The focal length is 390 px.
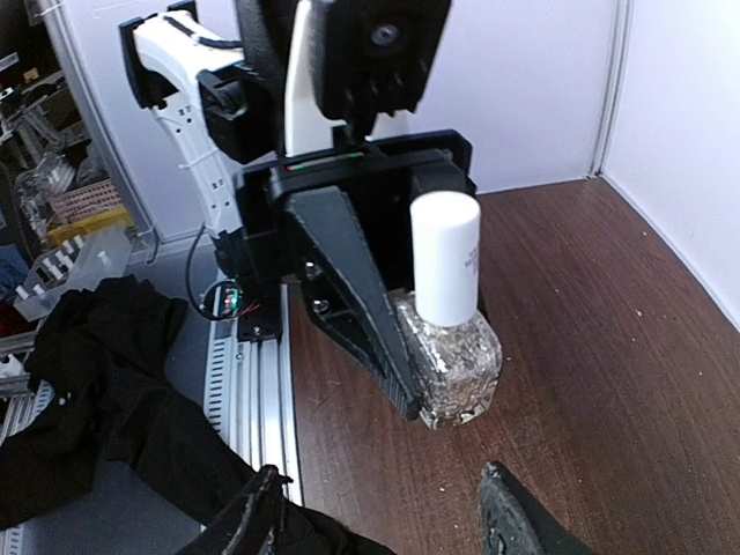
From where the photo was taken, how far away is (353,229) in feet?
0.412

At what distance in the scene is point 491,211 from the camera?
0.717 m

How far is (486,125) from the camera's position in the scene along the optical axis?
28.12 inches

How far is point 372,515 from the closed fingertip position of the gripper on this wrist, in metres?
0.351

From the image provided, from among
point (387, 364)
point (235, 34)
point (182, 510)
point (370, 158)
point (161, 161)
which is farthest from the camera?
point (161, 161)

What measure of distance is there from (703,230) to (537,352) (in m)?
0.418

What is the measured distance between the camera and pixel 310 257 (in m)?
0.142

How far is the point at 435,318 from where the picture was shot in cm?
9.8

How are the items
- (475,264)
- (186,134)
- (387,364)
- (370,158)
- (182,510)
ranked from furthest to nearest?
1. (186,134)
2. (182,510)
3. (370,158)
4. (387,364)
5. (475,264)

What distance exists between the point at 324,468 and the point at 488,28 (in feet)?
2.374

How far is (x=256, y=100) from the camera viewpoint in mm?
226

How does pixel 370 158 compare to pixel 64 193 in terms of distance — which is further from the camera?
pixel 64 193

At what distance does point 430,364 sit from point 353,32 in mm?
88

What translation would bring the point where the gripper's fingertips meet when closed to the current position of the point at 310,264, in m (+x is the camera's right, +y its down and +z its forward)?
(-0.026, -0.059, 0.055)

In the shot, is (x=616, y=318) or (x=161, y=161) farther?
(x=161, y=161)

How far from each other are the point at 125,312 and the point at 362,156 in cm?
58.7

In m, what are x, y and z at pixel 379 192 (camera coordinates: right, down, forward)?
(0.002, -0.031, 0.144)

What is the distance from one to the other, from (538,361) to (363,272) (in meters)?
0.444

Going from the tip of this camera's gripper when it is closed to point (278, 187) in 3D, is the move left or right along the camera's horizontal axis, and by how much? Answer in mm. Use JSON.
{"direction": "left", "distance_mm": 36}

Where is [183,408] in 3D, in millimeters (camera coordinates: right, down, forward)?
(-231, 161, 416)

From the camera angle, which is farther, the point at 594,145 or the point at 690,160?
the point at 594,145

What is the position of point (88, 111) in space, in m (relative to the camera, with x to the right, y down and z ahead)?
(-0.501, -0.285, 0.517)

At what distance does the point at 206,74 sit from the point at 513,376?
47.5cm

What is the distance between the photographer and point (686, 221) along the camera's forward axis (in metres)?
0.576

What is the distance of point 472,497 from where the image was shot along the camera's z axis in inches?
14.78

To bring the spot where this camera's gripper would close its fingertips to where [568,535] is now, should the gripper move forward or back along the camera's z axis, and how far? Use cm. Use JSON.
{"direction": "back", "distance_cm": 3.6}

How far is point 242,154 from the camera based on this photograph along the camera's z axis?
24.0cm
